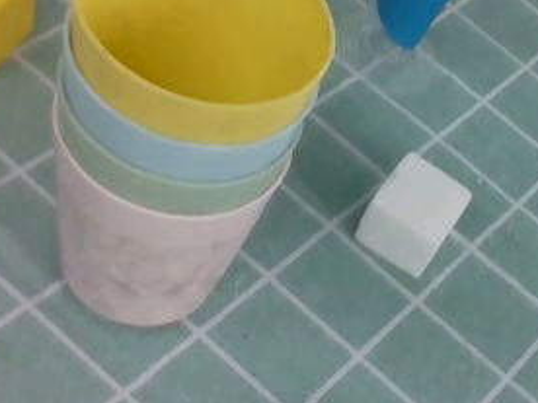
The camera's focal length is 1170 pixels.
In a mirror-image copy of this photo, is the light blue cup near 156,154 to the left or right of the white foam cube near 422,203? -> Right
If a sheet were pulled sideways across the picture so it covered the pink cup near 143,267 before the white foam cube near 422,203, which side would it come from, right or left? -> Left
